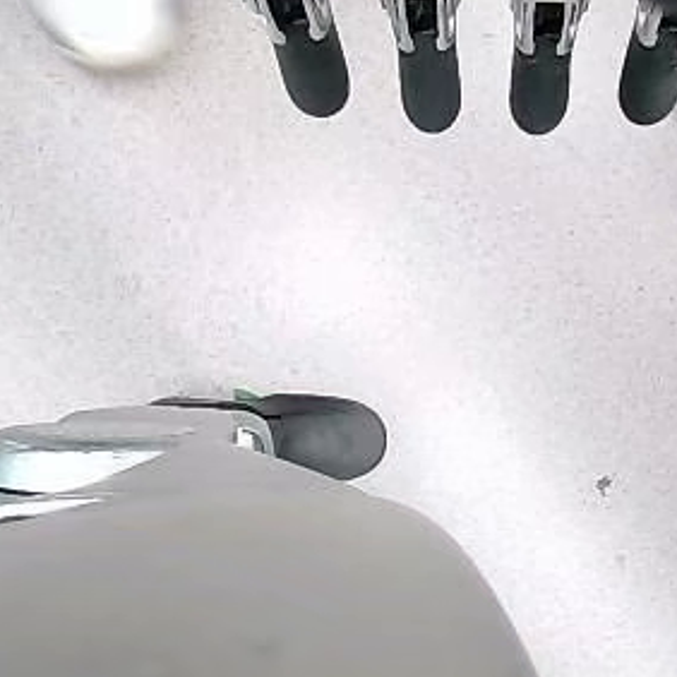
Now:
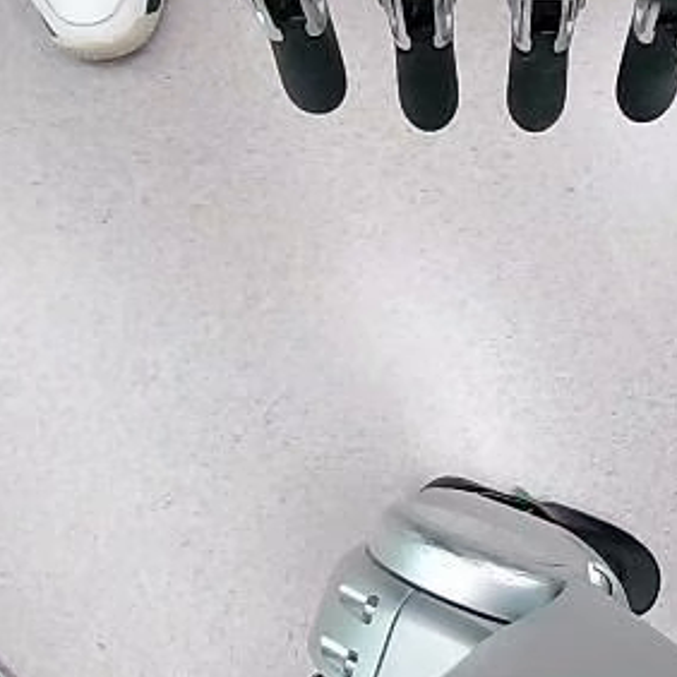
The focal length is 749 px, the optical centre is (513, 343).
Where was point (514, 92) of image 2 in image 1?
on the gripper
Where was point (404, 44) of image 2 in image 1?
on the gripper
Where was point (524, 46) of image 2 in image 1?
on the gripper
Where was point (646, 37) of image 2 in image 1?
on the gripper
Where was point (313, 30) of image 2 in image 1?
on the gripper
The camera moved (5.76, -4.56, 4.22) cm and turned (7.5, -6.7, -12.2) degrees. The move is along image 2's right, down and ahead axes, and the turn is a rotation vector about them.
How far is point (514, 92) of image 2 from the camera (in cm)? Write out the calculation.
In image 1: it moves with the camera, so can't triangulate
Depth: about 19.3 cm
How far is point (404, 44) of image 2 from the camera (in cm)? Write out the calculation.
In image 1: it moves with the camera, so can't triangulate
Depth: about 17.5 cm
